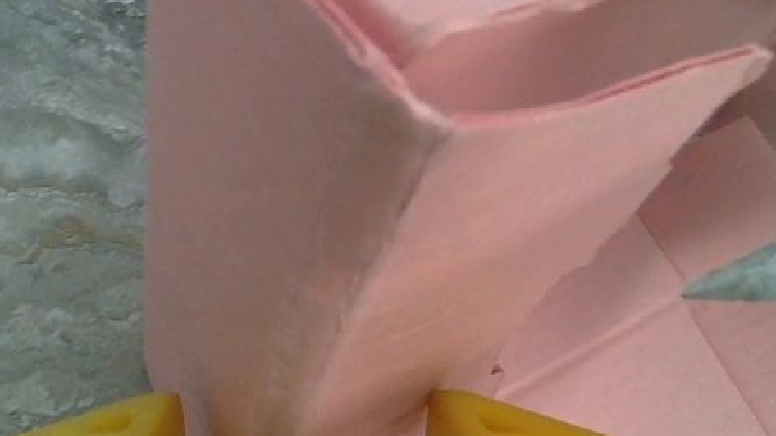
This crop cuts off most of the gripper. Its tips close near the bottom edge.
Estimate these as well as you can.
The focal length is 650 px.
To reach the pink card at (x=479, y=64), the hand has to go right.
